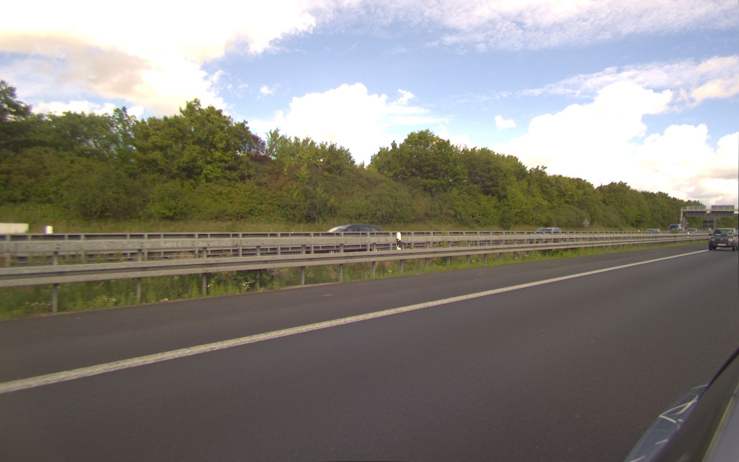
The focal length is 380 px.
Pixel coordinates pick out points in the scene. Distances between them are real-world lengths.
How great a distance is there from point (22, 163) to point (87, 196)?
6.39 meters

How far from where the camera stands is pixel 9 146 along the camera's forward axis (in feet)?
97.9

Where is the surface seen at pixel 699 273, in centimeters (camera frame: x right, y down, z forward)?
(1148, 154, 1310)

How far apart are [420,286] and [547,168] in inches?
2914

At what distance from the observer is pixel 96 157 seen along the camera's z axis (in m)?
35.3

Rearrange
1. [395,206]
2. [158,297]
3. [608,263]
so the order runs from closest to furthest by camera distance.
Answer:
[158,297], [608,263], [395,206]

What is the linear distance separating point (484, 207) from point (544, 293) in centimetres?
4927

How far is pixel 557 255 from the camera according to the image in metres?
19.9

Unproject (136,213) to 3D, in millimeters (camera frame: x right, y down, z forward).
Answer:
(-19031, -1084, 31798)

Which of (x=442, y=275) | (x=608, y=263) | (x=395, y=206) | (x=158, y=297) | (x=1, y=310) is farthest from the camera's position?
(x=395, y=206)

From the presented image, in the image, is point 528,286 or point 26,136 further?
point 26,136

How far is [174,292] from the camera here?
863 centimetres

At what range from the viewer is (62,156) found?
31.2m

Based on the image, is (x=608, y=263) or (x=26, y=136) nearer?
(x=608, y=263)

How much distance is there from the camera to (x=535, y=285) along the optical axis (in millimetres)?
9832

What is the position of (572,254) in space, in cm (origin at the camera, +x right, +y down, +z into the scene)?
(1136, 148, 2092)

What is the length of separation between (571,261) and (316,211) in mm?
26082

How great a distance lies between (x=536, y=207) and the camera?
6620 centimetres

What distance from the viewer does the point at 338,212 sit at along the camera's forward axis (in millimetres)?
41441

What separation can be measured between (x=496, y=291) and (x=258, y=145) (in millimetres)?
35865

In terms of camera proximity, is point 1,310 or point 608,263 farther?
point 608,263

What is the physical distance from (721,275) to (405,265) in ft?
33.7

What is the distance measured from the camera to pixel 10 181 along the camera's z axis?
27808 millimetres
